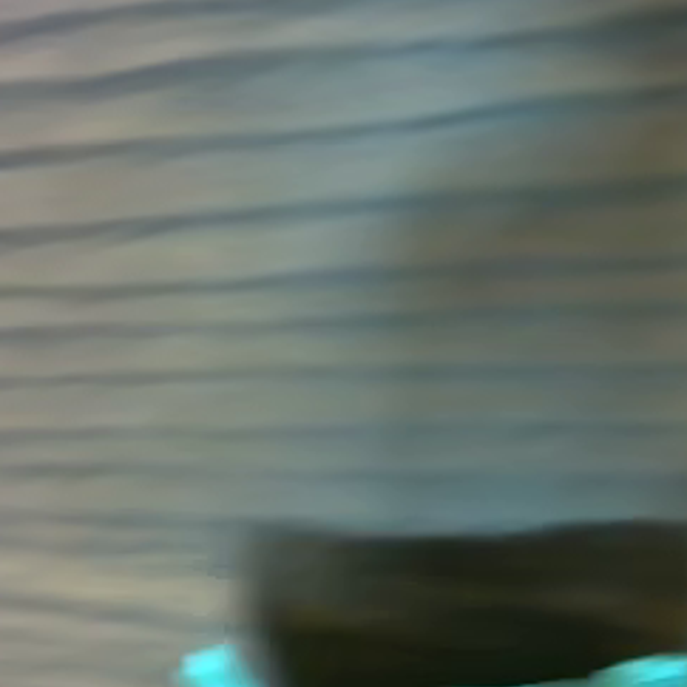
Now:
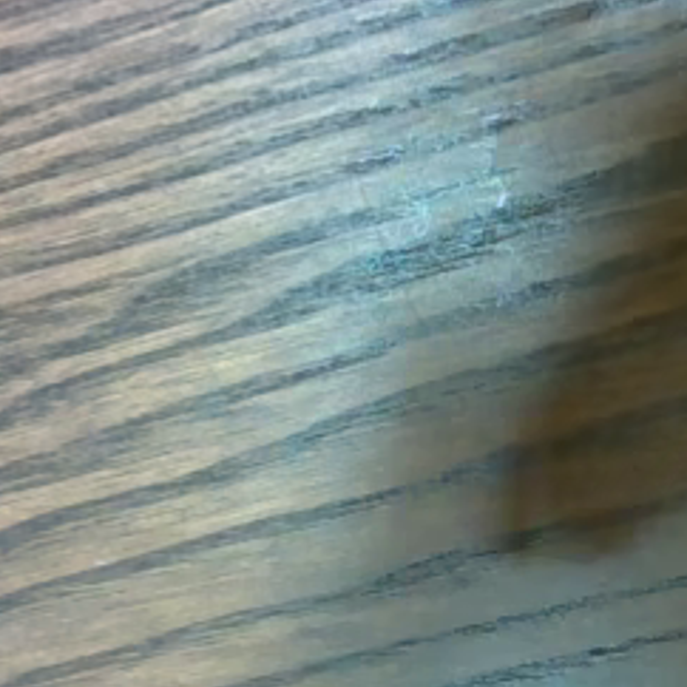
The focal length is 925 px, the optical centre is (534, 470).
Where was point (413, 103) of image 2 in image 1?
out of view
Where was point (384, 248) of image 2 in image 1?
out of view
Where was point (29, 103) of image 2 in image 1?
out of view
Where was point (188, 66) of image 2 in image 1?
out of view
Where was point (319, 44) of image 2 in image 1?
out of view
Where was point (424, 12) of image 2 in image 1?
out of view
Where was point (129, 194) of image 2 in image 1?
out of view
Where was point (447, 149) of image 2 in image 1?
out of view
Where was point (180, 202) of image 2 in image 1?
out of view
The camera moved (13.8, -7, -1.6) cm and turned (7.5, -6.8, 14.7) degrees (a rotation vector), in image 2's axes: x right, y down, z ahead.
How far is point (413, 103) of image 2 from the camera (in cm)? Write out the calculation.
Same point in image 1: out of view, so can't triangulate
Depth by eye ≈ 9.9 cm
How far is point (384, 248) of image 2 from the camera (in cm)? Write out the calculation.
Same point in image 1: out of view, so can't triangulate
Depth by eye ≈ 10.5 cm
